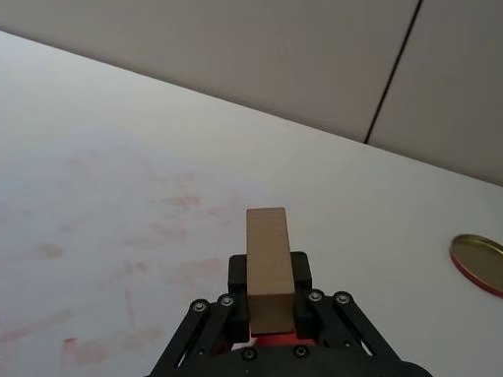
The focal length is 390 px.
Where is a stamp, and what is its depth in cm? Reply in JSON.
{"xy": [268, 246], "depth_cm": 16.1}
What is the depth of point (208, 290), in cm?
23.7
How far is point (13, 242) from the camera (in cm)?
23.6
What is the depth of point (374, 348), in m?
0.121
